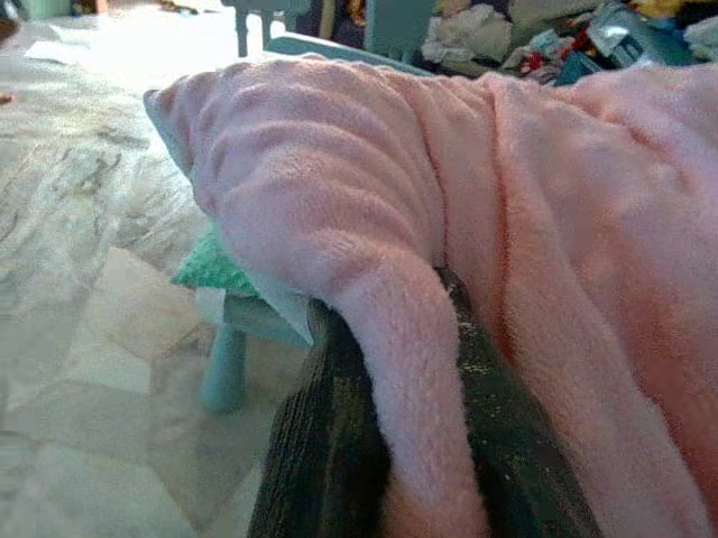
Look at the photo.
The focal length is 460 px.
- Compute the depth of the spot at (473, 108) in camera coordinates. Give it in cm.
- 12.6 cm
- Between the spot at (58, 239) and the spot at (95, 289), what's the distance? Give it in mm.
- 186 mm
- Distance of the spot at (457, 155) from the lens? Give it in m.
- 0.110 m
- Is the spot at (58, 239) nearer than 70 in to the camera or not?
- Yes
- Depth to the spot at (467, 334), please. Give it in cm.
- 6.4 cm
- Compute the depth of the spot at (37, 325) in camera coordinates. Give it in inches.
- 33.5 in
